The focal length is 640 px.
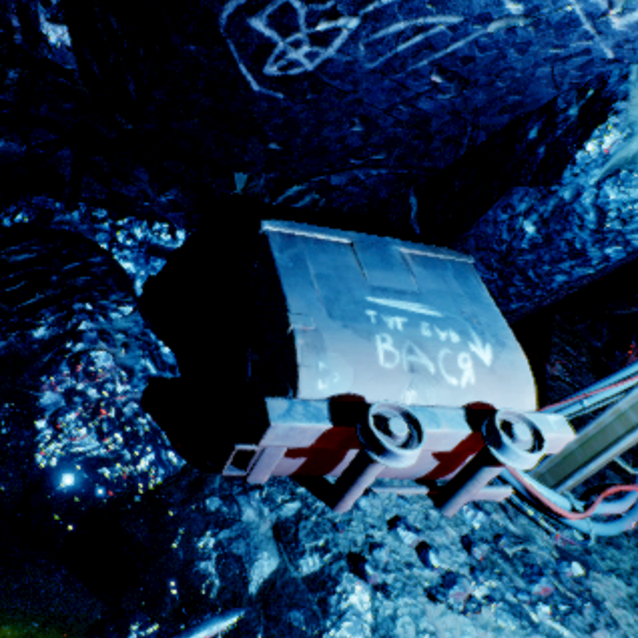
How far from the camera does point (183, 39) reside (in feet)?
9.44

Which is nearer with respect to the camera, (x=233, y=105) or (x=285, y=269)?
(x=285, y=269)

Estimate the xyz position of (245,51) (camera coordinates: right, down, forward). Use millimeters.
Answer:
(-353, -1243, 2955)

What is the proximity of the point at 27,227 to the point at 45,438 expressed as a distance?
1.07m

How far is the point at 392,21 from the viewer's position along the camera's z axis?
9.15ft

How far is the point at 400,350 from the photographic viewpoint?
119 inches

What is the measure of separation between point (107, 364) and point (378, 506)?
1.45 metres

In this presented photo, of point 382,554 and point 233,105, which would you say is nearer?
point 382,554

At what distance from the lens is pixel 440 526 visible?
3231 millimetres

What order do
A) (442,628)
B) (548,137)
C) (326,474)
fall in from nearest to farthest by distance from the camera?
(442,628) < (326,474) < (548,137)

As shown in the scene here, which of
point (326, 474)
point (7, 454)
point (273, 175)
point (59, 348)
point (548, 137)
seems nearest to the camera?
point (7, 454)

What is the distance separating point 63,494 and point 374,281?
70.0 inches

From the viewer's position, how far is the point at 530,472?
155 inches

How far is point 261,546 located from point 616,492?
267 cm

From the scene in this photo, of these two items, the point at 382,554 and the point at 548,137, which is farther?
the point at 548,137

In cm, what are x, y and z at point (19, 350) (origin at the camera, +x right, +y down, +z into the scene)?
(-123, 13, 253)

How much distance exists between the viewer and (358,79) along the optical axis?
10.3 feet

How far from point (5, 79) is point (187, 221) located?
1.16m

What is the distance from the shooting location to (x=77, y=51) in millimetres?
3342

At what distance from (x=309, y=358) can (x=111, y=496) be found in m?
1.00

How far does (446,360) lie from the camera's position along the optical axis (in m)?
3.13

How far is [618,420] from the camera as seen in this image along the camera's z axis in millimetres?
3580

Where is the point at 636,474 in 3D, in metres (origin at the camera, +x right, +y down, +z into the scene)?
(2.17, 1.07, 4.62)
